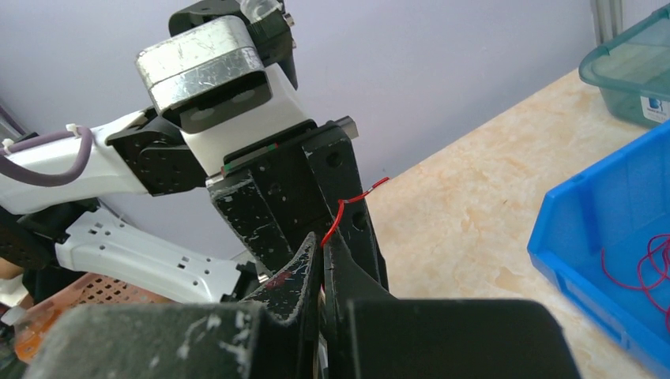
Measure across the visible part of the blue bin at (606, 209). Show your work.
Real size ≈ 12.2 cm
Opposite edges: (528, 249), (645, 249)
Size in the image = 645 - 528 = 117 px
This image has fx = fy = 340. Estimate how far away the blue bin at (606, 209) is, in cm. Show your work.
Depth = focal length * real size / size in the image = 340 * 12.2 / 117 = 35.5 cm
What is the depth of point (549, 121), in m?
0.577
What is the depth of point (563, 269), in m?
0.326
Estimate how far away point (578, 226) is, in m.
0.346
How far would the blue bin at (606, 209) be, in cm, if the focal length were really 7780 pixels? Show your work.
Depth = focal length * real size / size in the image = 7780 * 12.2 / 117 = 811.2 cm
